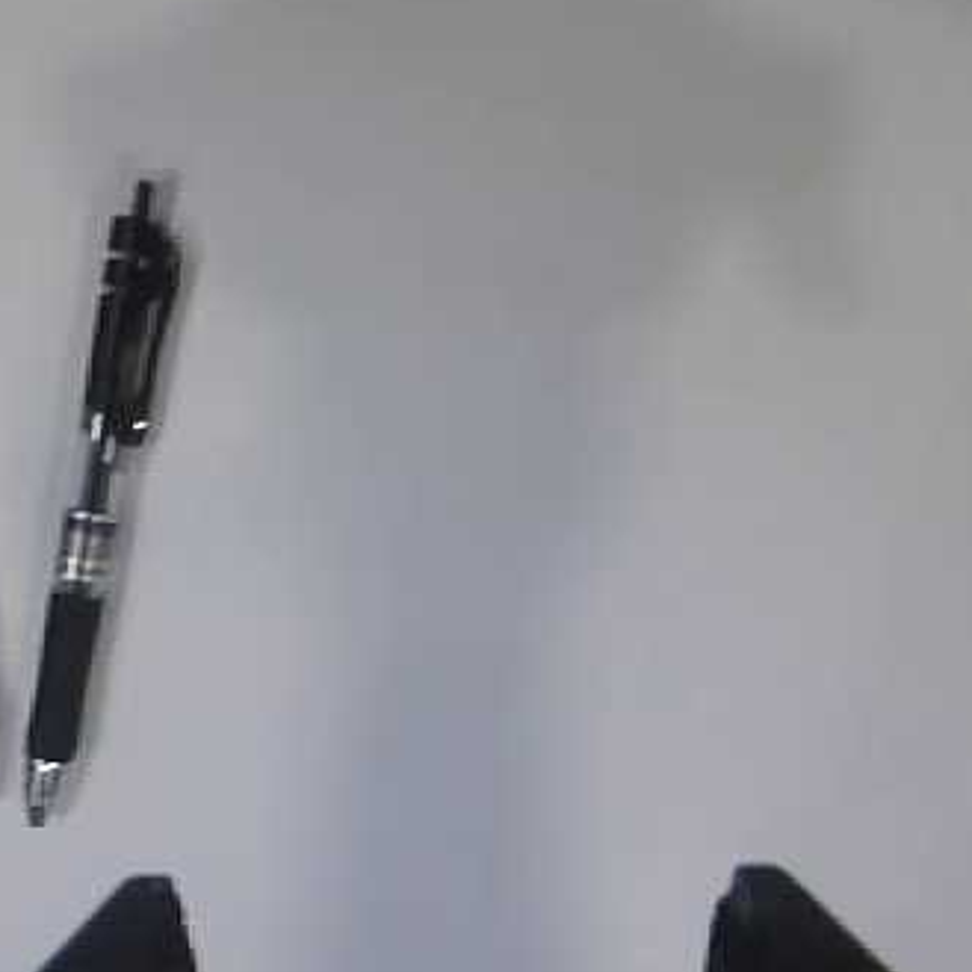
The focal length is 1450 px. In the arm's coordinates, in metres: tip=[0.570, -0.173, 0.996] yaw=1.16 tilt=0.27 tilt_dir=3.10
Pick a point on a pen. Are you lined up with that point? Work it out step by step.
Pen: pixel (140, 264)
Spot straight below the gripper: (512, 566)
Offset right in the picture ≈ -0.082 m
Offset up in the picture ≈ 0.065 m
Picture right, in the arm's axes = (cos(yaw), sin(yaw)) = (cos(1.16), sin(1.16)) = (0.399, 0.917)
Picture up, in the arm's axes = (-sin(yaw), cos(yaw)) = (-0.917, 0.399)
Move = offset right × picture right + offset up × picture up = -0.082 × (0.399, 0.917) + 0.065 × (-0.917, 0.399) = (-0.092, -0.049) m
New position = tip + move = (0.570, -0.173) + (-0.092, -0.049) = (0.478, -0.222) m
Length of the move = √((-0.092)² + (-0.049)²) = 0.104 m
Lined up (within 0.02 m)? 0.104 ≥ 0.02, so no
